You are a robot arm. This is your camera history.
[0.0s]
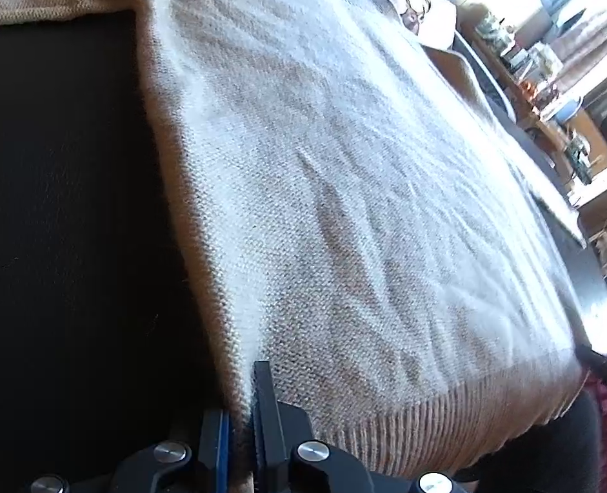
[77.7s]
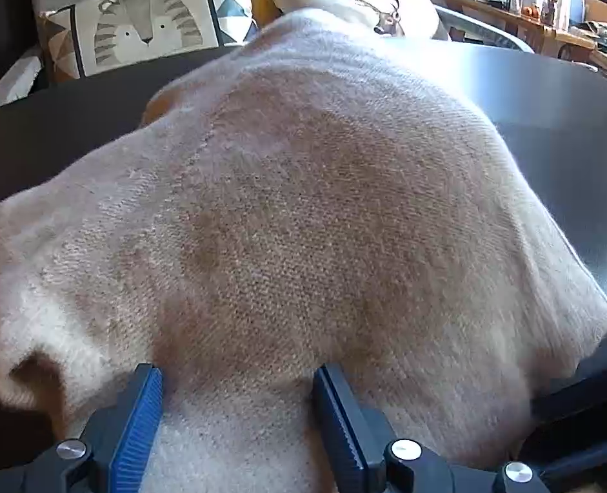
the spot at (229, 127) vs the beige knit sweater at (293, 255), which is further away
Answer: It's the spot at (229, 127).
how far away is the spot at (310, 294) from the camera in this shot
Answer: Around 127 mm.
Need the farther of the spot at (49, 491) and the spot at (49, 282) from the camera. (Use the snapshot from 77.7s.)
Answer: Looks like the spot at (49, 282).
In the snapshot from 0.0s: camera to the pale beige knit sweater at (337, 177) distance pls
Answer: Roughly 187 mm.
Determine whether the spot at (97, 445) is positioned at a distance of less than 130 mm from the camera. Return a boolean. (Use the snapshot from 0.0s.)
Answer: true
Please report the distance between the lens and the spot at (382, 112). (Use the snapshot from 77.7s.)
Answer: The camera is 155 mm from the spot at (382, 112).
